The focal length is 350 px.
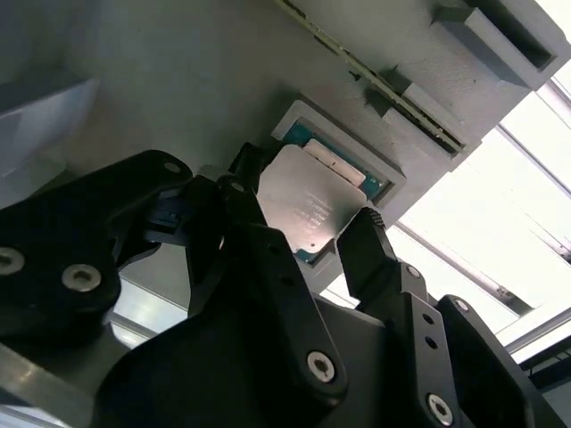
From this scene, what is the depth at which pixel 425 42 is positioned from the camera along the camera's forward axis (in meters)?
0.128

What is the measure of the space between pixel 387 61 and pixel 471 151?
0.149 ft

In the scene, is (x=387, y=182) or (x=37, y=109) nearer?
(x=37, y=109)

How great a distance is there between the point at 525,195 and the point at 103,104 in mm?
195

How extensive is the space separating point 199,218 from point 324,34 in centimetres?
7.8

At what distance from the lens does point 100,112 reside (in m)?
0.146

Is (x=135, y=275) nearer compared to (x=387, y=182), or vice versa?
(x=387, y=182)

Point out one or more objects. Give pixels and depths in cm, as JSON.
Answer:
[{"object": "cpu", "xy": [308, 201], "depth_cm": 14.8}]

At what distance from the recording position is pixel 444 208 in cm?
17.1

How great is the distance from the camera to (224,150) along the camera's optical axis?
0.499 ft

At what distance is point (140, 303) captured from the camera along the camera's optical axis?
21.1 cm

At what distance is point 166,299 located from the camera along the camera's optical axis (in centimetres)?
20.9

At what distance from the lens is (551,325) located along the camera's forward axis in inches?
8.26

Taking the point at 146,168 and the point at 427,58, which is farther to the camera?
the point at 427,58

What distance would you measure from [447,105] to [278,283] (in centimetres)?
10.6

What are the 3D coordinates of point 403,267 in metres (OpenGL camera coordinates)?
(0.041, -0.019, -0.121)

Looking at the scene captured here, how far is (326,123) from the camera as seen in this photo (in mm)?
134

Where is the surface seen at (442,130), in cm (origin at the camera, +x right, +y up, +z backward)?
(5.5, 2.8, -12.3)
